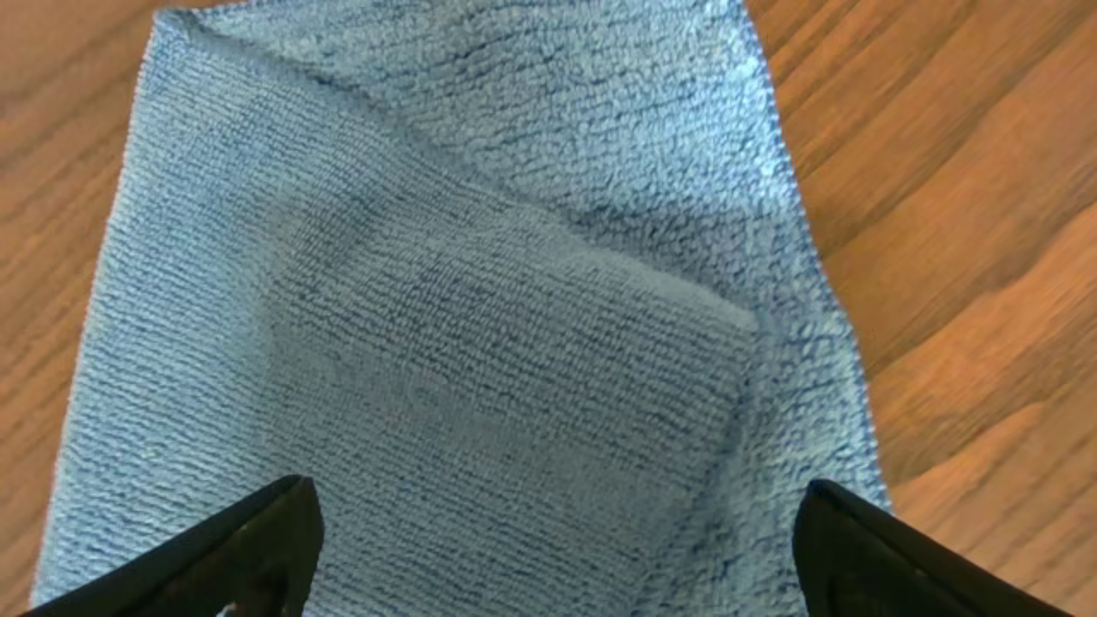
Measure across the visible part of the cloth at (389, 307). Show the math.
Physical size ~ 16.3 cm
Opposite edges: (89, 307), (839, 307)
Apparent size = 839 - 89 = 750 px
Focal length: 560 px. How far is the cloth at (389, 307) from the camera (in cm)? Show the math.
Distance = focal length * physical size / apparent size = 560 * 16.3 / 750 = 12.2 cm
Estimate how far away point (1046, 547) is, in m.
0.10
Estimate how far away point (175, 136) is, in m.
0.13
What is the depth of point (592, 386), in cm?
11.0
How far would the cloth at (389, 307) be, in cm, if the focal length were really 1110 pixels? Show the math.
Distance = focal length * physical size / apparent size = 1110 * 16.3 / 750 = 24.1 cm
